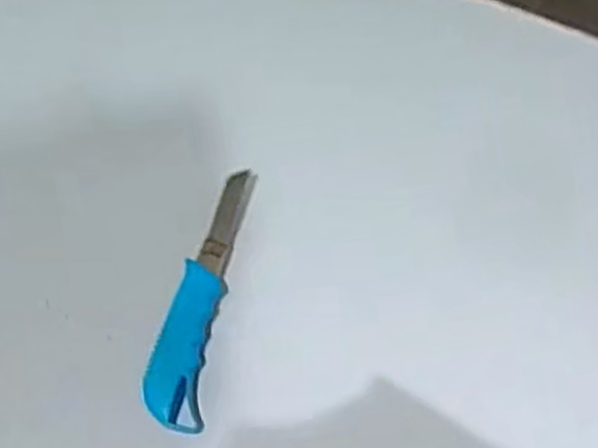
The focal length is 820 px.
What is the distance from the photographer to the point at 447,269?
638 mm

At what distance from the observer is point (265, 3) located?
2.671 ft

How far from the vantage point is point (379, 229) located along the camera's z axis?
0.664 m

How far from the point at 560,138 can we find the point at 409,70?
15.4 cm

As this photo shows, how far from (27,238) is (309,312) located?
23.0cm

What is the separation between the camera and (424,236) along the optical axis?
65.5 centimetres

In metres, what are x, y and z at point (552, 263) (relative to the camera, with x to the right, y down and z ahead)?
(0.194, 0.030, 0.614)

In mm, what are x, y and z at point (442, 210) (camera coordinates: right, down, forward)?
(117, -10, 662)

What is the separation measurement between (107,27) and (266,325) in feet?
1.162

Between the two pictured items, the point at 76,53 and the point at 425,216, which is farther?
the point at 76,53

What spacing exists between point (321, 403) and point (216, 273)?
0.417 feet

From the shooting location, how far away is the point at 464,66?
2.374 feet

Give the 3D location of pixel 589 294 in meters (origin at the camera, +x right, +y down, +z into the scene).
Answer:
(0.216, 0.052, 0.591)

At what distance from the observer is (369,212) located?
673 mm

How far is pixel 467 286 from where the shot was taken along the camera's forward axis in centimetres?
62.8

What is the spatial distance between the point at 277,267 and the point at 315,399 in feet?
0.372

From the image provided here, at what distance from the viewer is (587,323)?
58.1 centimetres

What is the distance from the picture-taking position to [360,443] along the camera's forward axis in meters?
0.558

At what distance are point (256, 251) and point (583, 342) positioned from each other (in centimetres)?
25.8
